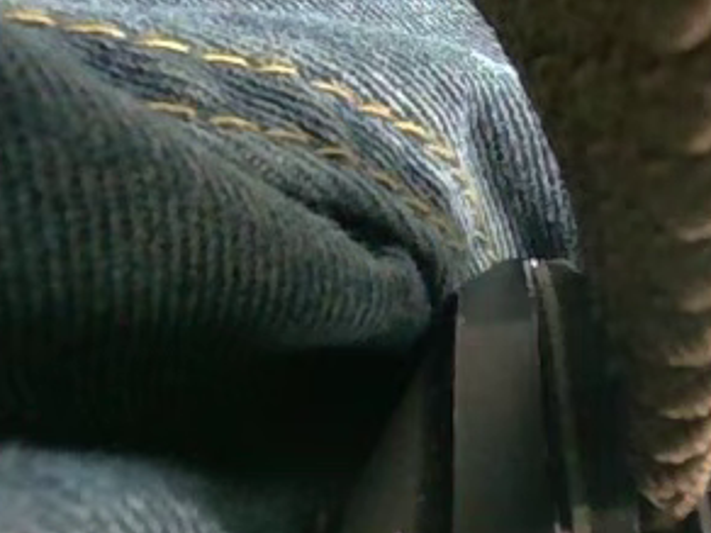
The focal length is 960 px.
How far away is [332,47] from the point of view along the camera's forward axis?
9.3 centimetres

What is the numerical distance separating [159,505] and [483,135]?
0.181ft

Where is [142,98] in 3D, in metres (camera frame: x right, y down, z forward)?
(-0.017, -0.013, 0.080)

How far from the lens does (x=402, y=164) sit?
89 millimetres

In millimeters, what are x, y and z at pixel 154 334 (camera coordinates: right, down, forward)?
(-13, 5, 66)

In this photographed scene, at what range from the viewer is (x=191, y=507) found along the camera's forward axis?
65 millimetres

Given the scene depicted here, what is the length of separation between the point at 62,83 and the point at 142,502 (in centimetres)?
2.6

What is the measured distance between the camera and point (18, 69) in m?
0.059

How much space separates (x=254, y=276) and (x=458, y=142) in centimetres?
3.6

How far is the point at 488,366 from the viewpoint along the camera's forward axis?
70 mm

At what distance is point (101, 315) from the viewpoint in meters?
0.063

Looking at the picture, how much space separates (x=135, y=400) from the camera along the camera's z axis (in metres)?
0.068

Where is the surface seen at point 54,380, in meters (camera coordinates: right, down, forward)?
(-0.019, 0.007, 0.064)

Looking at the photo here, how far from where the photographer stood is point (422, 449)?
0.217 feet

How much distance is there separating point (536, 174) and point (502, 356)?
40 mm

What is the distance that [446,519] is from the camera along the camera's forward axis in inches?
2.37

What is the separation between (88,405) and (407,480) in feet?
0.071
